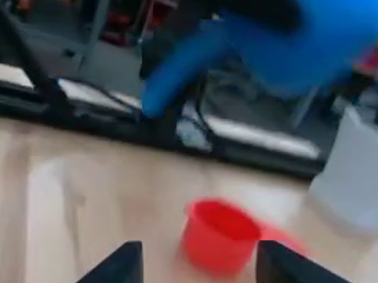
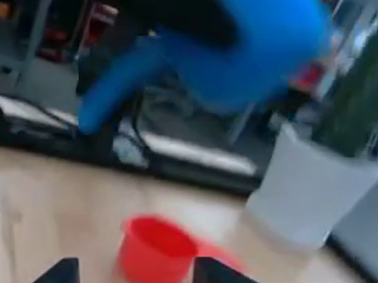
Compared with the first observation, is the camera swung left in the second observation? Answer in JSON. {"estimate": "no"}
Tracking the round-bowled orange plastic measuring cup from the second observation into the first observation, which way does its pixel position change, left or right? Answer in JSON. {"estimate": "right"}
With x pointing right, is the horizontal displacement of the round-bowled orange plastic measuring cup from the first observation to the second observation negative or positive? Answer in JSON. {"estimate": "negative"}
